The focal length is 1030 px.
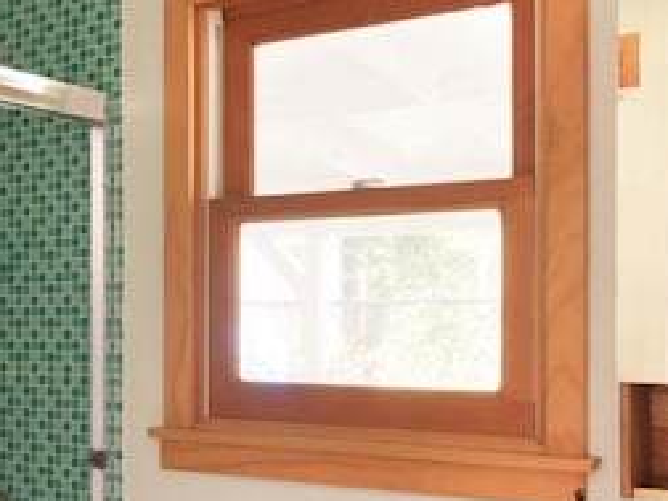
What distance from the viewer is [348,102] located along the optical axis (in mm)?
1983

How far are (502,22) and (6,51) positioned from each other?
3.91 ft

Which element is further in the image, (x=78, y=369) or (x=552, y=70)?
(x=78, y=369)

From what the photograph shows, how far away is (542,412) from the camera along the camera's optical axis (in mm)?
1705

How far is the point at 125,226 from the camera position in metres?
2.18

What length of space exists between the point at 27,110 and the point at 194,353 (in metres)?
0.61

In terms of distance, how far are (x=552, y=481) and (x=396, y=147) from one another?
666 mm

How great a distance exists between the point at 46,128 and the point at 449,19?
872mm

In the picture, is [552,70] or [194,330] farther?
[194,330]

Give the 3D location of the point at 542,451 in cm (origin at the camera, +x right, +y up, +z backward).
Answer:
(34, -33, -168)

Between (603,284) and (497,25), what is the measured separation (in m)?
0.51

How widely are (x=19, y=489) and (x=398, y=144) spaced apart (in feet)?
3.60

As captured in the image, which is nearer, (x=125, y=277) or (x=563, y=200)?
(x=563, y=200)

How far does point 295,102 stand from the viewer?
2.05 metres

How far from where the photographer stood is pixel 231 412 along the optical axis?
2.06 meters

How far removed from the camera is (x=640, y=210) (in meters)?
1.51

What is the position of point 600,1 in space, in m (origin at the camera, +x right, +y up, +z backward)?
(0.42, 0.39, -1.68)

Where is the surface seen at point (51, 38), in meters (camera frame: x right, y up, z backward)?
(-0.64, 0.48, -2.32)

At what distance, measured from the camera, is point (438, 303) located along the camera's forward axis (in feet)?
6.10

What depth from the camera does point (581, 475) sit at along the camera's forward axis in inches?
64.0

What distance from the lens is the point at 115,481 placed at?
2160 millimetres
